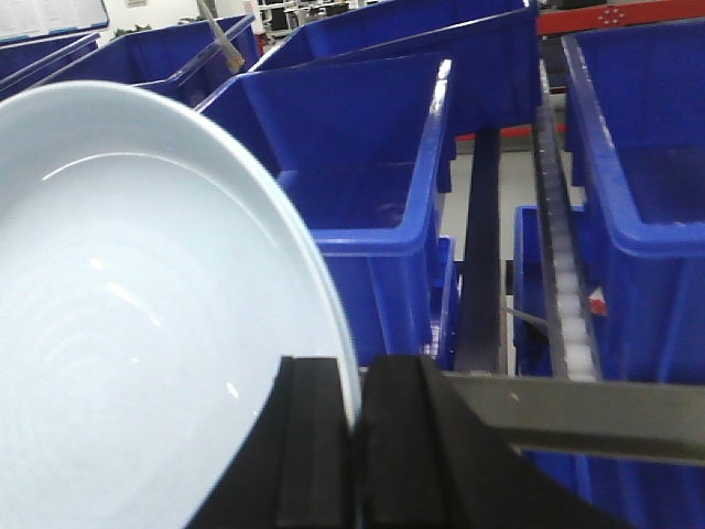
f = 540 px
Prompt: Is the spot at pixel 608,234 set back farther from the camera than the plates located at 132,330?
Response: yes

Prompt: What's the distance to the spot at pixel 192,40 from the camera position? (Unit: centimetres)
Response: 132.9

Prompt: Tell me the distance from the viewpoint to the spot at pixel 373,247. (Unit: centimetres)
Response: 44.4

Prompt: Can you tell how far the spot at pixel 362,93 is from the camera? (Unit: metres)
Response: 0.846

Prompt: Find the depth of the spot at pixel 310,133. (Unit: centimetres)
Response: 90.4

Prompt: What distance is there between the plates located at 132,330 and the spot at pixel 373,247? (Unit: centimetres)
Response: 28.6

